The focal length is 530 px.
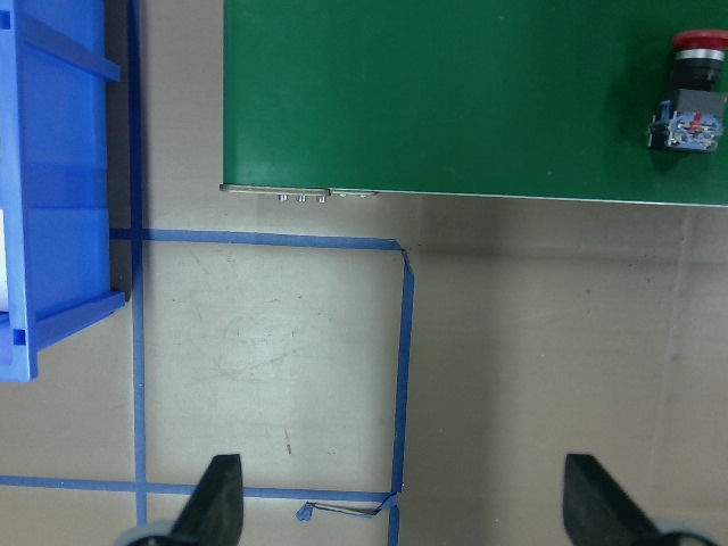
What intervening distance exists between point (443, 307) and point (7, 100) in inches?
13.74

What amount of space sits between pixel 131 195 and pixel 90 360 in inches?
6.18

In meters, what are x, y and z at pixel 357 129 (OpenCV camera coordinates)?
(-0.011, -0.103, 0.379)

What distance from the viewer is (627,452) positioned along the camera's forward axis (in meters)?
0.506

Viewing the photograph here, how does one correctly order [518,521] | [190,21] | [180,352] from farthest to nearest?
[518,521] → [180,352] → [190,21]

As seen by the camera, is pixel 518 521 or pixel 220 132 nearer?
pixel 220 132

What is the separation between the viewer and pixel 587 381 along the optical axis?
19.26 inches

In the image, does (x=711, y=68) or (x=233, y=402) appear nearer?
(x=711, y=68)

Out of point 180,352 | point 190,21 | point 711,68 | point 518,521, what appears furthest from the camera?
point 518,521

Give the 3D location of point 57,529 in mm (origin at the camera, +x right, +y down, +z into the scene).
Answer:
(-310, 251, 517)

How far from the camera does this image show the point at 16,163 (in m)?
0.324

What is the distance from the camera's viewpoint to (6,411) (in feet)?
1.608

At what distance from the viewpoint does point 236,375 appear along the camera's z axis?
0.484 meters

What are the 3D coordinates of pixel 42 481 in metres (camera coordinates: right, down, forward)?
(-0.316, 0.198, 0.504)

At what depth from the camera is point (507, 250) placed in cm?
46.1

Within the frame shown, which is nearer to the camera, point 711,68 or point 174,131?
point 711,68

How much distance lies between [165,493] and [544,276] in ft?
1.335

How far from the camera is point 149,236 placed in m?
0.457

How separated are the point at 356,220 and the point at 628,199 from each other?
21.2 centimetres

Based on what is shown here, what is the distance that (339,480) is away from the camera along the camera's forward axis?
506 millimetres

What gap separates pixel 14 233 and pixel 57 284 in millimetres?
59

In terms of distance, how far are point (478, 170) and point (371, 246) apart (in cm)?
12.0

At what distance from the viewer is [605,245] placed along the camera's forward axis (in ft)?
1.511
